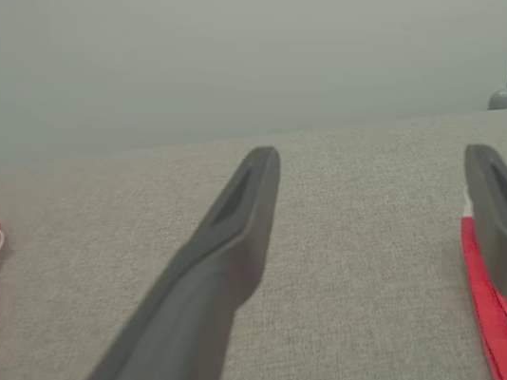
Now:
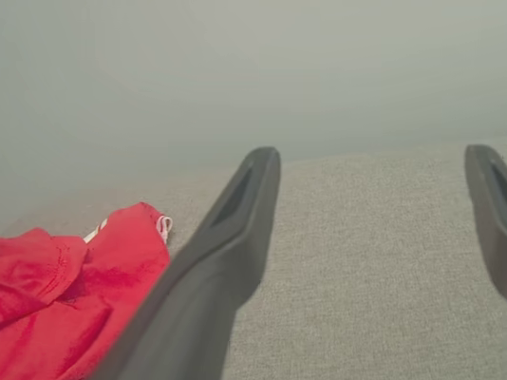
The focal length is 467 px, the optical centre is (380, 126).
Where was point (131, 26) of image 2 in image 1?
out of view
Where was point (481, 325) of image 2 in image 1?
out of view
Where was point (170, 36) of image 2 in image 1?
out of view
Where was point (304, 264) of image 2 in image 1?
hidden
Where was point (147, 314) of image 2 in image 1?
on the gripper
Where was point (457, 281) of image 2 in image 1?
[434, 338]
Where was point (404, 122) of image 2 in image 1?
[363, 94]
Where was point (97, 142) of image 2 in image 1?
out of view
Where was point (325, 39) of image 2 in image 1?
out of view
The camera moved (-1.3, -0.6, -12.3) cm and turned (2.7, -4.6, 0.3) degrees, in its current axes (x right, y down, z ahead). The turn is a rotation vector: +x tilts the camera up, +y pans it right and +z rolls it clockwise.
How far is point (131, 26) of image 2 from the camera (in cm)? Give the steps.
Match in image 1: out of view, so can't triangulate
Depth by eye: about 67.0 cm
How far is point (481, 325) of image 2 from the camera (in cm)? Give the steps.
Match in image 1: out of view, so can't triangulate
Depth by eye: about 27.8 cm
